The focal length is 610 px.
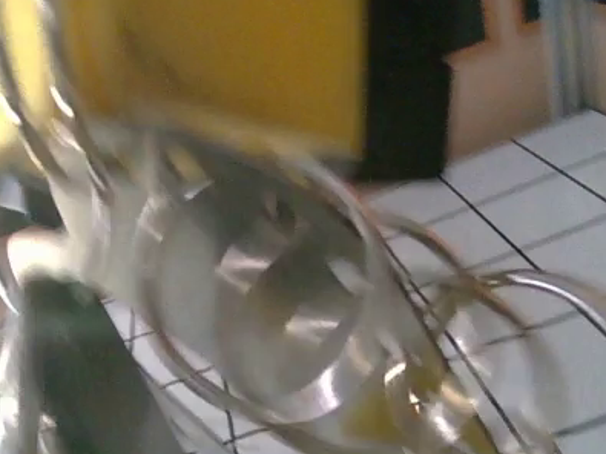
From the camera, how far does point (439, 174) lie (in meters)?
0.14

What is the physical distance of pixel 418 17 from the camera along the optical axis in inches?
5.06

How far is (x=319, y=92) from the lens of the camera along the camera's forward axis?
2.43 inches

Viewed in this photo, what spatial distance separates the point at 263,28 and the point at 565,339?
1.598ft

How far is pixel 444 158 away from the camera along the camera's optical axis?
5.40 inches

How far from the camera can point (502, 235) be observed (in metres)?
0.62

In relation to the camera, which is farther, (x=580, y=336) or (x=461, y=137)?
(x=461, y=137)

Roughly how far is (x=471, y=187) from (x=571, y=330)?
25.7cm

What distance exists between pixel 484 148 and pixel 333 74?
29.70 inches

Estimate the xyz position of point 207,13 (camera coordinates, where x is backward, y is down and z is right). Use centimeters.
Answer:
(-5.2, -1.8, -0.8)

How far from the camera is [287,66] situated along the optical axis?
5.9 centimetres

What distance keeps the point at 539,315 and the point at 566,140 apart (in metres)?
0.30

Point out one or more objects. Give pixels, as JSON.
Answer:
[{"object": "silvery key", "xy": [270, 299]}, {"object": "keyring", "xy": [470, 407]}, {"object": "black-headed key", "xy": [109, 437]}]

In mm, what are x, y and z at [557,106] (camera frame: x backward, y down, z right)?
(-825, -152, 324)

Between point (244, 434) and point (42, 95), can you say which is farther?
point (244, 434)

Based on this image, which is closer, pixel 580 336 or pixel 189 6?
pixel 189 6

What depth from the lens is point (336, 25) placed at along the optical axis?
0.206ft

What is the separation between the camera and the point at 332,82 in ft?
0.21
